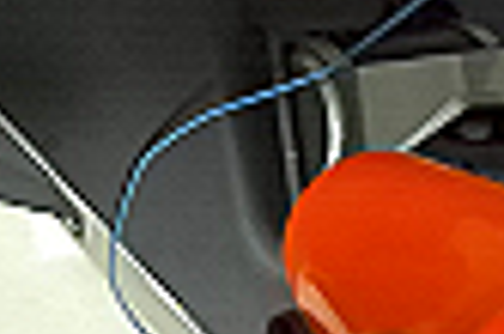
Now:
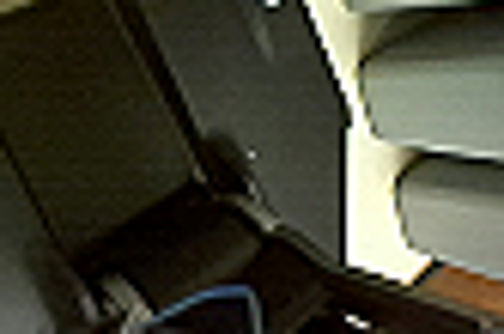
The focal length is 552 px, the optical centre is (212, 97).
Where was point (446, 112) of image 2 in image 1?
out of view
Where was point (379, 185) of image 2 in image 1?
out of view
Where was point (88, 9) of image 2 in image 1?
out of view
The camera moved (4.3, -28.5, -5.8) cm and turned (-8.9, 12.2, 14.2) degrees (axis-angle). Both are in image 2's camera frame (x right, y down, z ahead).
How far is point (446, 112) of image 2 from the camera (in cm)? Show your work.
Same point in image 1: out of view, so can't triangulate
Estimated depth ≈ 107.8 cm
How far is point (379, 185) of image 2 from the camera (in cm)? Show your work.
Same point in image 1: out of view, so can't triangulate
Estimated depth ≈ 128.5 cm
